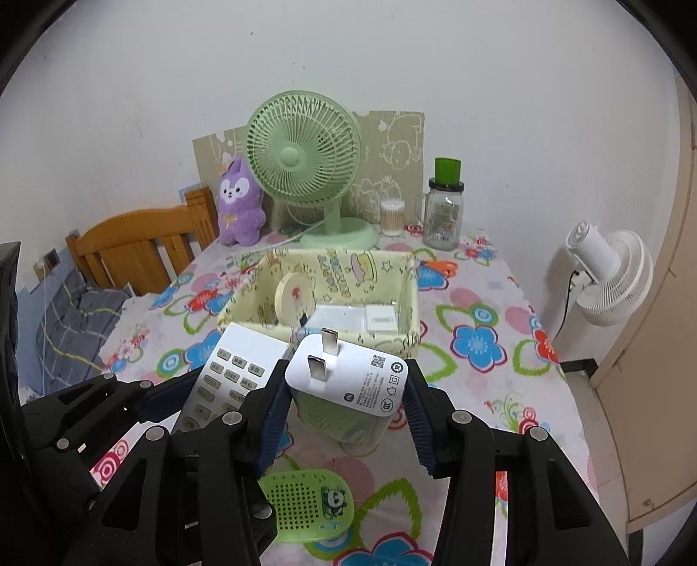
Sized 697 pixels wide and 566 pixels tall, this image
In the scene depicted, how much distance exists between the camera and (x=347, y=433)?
11.6 centimetres

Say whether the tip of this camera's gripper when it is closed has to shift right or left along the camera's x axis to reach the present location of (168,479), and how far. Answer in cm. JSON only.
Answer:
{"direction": "left", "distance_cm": 5.2}

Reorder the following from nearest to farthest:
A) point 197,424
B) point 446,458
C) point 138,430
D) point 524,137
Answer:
point 446,458
point 197,424
point 138,430
point 524,137

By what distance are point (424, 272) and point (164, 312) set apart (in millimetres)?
494

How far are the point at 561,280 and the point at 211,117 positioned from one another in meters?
1.152

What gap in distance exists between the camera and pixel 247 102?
49.0cm

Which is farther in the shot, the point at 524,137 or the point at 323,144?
the point at 524,137

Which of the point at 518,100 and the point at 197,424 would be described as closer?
the point at 197,424

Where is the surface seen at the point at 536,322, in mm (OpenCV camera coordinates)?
(297, 39, 343)

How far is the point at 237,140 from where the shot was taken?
0.554 meters

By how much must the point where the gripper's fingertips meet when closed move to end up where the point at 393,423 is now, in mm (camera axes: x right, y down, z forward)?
(47, 93, 124)

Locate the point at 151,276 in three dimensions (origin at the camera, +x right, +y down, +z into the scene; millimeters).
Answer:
(-732, -82, 813)

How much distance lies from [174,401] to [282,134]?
395mm

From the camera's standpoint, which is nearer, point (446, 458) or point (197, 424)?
point (446, 458)

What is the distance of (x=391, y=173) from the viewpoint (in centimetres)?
58.4

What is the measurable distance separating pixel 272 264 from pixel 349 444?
247 millimetres

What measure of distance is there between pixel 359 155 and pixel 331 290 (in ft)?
0.714

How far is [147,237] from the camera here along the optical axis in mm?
704

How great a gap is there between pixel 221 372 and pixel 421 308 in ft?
1.048

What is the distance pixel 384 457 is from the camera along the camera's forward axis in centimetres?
22.4

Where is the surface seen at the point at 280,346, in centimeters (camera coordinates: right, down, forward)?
(-3.5, 2.5, 13.6)

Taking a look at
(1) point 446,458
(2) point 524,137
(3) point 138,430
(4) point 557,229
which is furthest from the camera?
(4) point 557,229

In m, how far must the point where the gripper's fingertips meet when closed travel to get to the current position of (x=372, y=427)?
0.034

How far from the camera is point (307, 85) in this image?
0.466m

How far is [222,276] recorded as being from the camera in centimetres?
50.8

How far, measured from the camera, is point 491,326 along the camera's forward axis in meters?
0.346

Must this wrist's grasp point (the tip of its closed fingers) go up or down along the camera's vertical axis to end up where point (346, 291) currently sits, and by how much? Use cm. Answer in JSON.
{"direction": "up", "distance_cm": 4.5}
